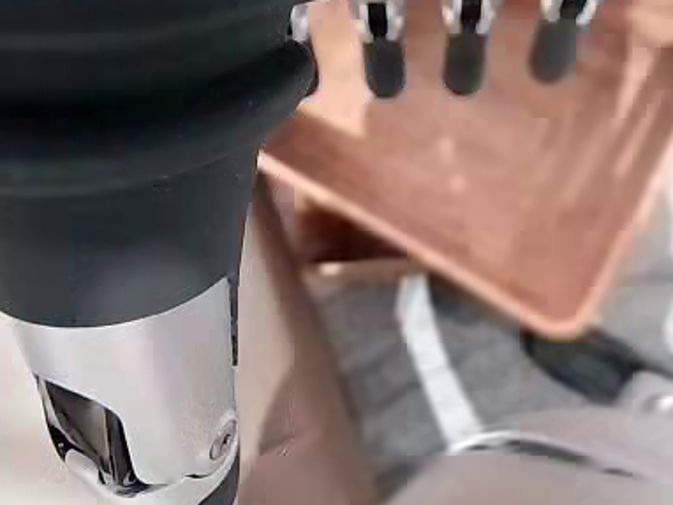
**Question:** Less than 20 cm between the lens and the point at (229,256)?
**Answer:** yes

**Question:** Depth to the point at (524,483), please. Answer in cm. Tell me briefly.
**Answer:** In this image, the depth of the point at (524,483) is roughly 23.5 cm.

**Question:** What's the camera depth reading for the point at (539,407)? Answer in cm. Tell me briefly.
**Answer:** In camera coordinates, the point at (539,407) has a depth of 59.0 cm.

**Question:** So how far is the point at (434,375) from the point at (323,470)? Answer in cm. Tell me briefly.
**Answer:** Between the point at (434,375) and the point at (323,470), the distance is 23.7 cm.

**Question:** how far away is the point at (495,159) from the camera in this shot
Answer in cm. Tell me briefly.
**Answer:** The camera is separated from the point at (495,159) by 52.4 cm.

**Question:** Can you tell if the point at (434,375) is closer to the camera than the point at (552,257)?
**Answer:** no

